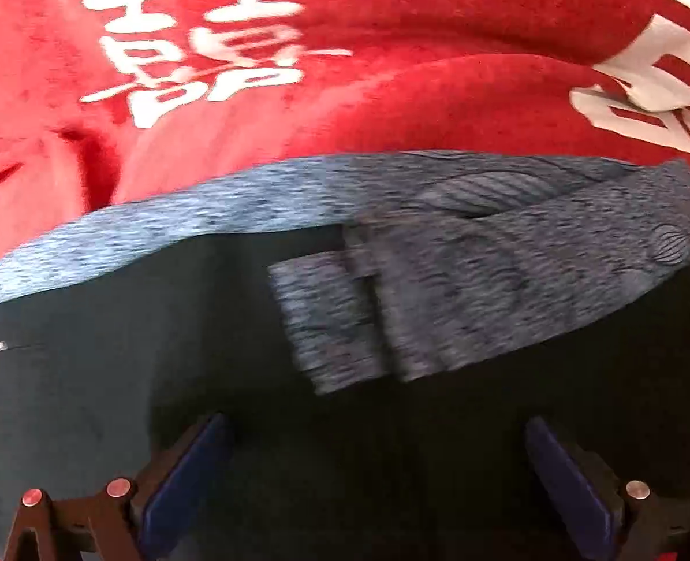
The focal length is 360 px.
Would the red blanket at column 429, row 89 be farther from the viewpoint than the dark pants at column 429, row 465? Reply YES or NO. YES.
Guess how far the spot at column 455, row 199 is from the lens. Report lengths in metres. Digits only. 0.129
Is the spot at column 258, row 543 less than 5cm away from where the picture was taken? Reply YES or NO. NO.
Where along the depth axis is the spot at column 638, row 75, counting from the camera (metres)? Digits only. 0.175
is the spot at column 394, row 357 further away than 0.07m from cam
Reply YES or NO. YES.
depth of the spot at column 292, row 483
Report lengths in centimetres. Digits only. 10.1
